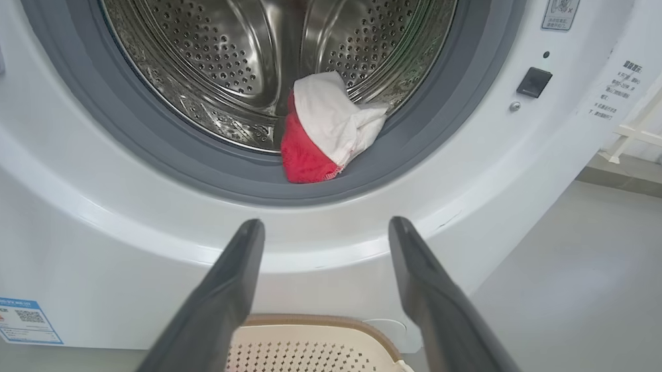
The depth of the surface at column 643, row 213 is 127.1 cm.
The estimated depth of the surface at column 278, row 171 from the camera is 32.1 cm.
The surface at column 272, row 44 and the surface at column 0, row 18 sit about 39.6 cm from each other.
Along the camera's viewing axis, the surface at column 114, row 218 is 29.1 cm out.
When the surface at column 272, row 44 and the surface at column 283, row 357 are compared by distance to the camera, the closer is the surface at column 283, row 357.
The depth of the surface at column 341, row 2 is 51.8 cm.
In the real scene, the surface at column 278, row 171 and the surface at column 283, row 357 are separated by 27.4 cm, point to point.
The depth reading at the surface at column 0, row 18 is 19.3 cm.
